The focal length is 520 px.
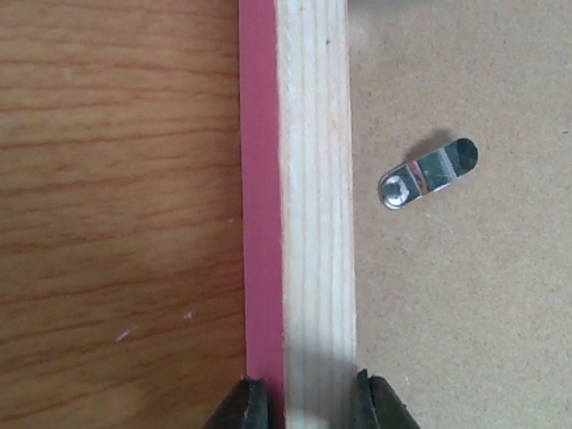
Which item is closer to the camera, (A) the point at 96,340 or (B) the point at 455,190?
(A) the point at 96,340

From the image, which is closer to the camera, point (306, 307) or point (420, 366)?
point (306, 307)

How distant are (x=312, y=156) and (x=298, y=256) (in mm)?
18

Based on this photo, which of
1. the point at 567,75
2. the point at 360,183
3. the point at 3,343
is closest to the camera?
the point at 3,343

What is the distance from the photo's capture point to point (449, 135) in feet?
0.408

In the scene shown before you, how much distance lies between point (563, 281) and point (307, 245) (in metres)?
0.090

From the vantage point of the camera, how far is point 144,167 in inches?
3.79

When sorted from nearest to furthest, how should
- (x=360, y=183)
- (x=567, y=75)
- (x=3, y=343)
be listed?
1. (x=3, y=343)
2. (x=360, y=183)
3. (x=567, y=75)

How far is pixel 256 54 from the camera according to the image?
9.7 cm

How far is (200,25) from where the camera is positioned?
102mm

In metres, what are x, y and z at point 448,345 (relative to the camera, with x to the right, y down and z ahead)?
(0.039, 0.032, 0.122)

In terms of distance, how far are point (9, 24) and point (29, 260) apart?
4.0 cm

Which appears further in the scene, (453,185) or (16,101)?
(453,185)

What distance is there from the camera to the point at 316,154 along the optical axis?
0.303ft

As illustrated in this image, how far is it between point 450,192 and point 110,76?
0.263 ft

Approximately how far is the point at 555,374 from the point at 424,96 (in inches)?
3.37

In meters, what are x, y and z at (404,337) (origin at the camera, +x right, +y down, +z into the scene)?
(0.027, 0.028, 0.116)

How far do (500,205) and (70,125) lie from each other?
102 millimetres

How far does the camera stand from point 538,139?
0.448 ft

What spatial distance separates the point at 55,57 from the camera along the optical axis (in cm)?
9.1

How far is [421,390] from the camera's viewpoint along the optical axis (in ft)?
0.386

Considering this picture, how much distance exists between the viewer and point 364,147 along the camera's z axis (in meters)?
0.114

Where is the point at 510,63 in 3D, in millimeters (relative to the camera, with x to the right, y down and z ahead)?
(59, -40, 134)
